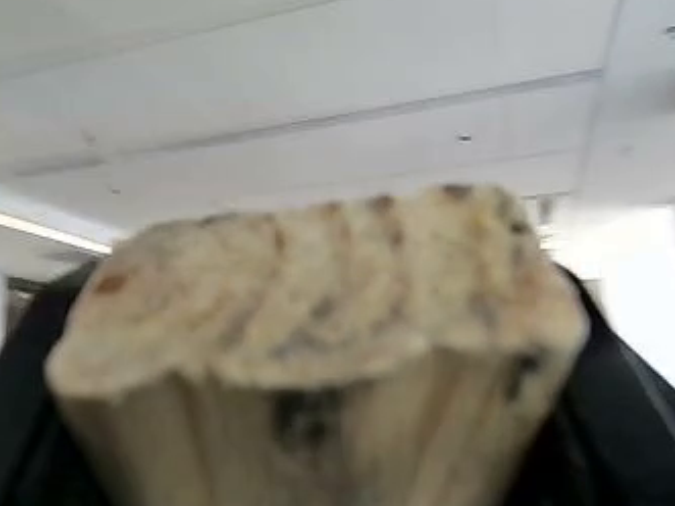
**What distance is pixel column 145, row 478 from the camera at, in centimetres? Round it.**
Approximately 6 centimetres

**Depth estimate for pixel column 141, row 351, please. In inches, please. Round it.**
Approximately 2 inches

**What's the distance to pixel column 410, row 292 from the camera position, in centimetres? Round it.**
Approximately 6 centimetres

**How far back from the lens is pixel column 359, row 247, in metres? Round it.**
Approximately 0.07 metres

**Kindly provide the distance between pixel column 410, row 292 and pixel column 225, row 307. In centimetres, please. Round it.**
Approximately 2 centimetres

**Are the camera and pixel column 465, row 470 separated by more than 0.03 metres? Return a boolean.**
True

